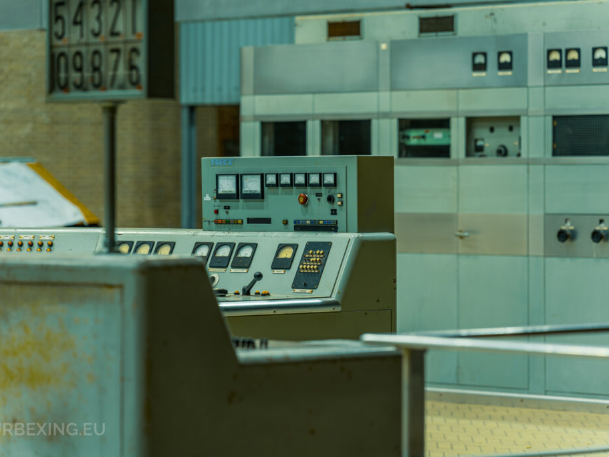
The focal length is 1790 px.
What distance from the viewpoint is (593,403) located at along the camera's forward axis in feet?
47.8

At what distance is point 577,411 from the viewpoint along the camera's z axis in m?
14.7

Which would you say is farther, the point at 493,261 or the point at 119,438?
the point at 493,261

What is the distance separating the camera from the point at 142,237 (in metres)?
12.8

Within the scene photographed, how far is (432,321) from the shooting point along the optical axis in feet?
51.5

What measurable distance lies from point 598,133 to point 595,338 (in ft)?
5.52

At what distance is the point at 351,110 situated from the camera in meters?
16.1

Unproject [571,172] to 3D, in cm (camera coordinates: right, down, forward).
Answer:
(220, -46, 1478)

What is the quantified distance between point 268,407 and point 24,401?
819mm

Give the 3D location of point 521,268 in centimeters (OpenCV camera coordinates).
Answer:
(183, 34, 1515)

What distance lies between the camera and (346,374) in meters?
6.28

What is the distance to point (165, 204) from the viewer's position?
23.9 metres

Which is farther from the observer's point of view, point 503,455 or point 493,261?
point 493,261

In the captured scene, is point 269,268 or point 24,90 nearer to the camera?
point 269,268

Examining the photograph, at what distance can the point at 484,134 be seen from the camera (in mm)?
15495

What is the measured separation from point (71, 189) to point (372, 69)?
8.56 meters

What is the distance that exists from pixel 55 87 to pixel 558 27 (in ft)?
30.7

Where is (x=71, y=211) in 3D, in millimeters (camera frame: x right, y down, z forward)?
(-2094, -150, 16127)

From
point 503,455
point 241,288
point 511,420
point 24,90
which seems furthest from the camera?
point 24,90

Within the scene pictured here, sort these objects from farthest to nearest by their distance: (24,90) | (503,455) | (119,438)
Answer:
(24,90)
(503,455)
(119,438)

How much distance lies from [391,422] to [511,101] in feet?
29.7

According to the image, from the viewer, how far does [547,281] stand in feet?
49.2

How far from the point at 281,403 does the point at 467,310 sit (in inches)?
374
